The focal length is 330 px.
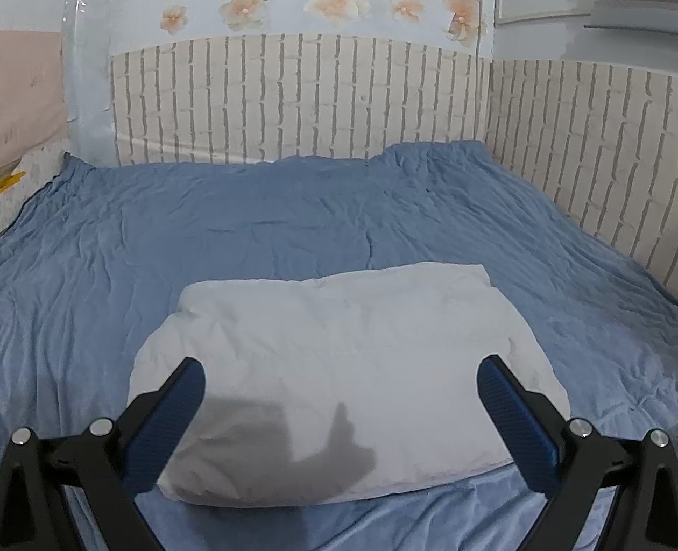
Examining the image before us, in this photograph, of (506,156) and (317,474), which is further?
(506,156)

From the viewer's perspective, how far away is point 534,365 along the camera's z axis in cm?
35.5

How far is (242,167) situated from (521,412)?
4.407 ft

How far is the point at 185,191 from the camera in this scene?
103.3cm

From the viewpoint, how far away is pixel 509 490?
0.27 m

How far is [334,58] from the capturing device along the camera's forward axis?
4.020 feet

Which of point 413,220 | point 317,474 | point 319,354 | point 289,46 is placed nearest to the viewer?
point 317,474

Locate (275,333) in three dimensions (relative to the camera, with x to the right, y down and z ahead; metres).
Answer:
(-0.067, 0.061, 0.346)

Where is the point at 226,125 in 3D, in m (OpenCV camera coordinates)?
(-0.502, -0.659, 1.316)

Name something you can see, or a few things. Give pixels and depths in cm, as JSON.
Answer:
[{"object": "blue bed sheet", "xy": [231, 230], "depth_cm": 81.1}, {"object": "white padded garment", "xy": [339, 370], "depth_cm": 30.9}]

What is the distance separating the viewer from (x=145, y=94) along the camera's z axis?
3.828 feet

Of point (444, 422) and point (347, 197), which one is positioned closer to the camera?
point (444, 422)

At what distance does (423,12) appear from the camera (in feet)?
3.77

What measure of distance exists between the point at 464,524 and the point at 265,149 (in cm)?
148.4

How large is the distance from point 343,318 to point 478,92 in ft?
5.14

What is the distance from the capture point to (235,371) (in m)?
0.30

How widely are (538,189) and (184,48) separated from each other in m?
1.59

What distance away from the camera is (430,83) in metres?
1.34
